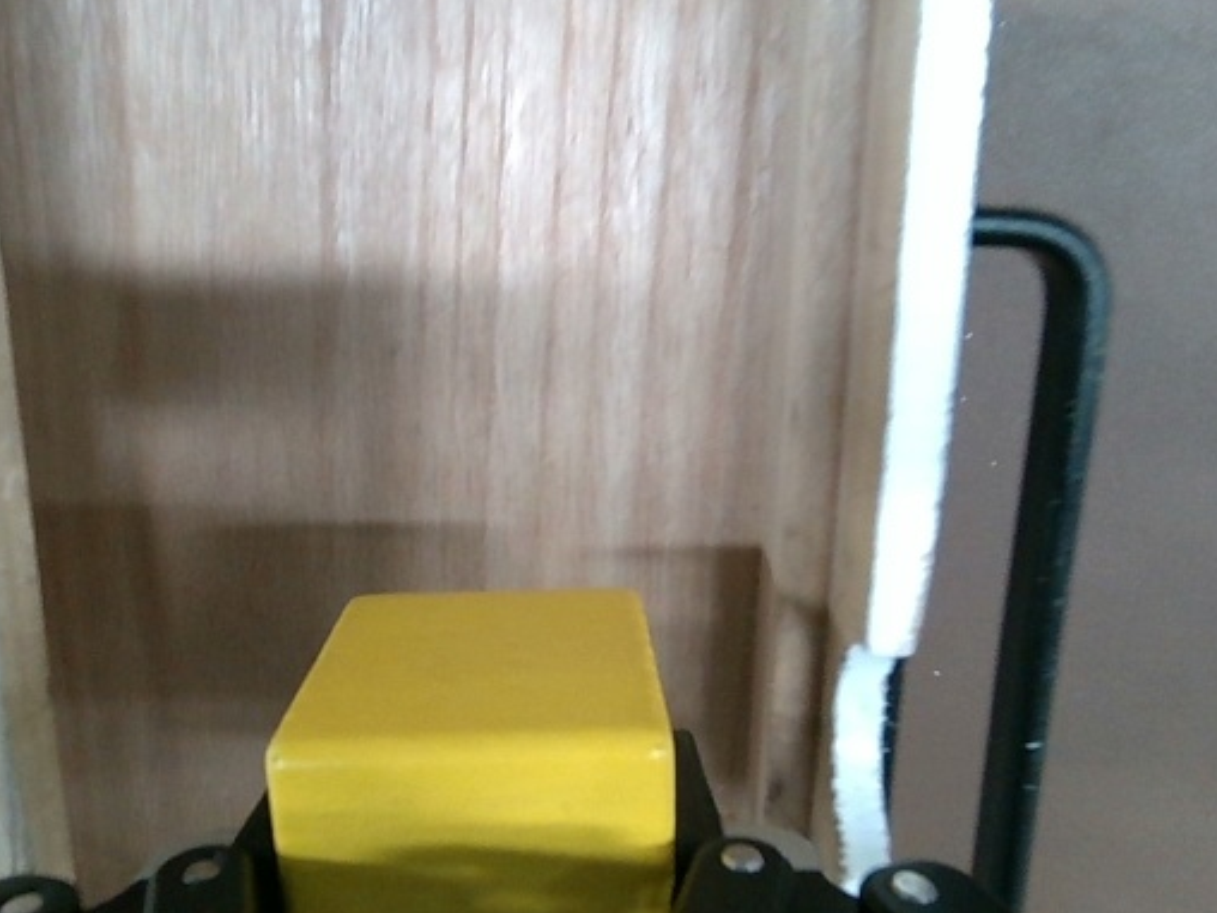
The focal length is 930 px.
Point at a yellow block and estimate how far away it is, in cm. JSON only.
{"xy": [473, 744], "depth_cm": 12.1}
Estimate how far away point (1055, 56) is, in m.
0.283
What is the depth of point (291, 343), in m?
0.214
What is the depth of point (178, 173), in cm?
20.7
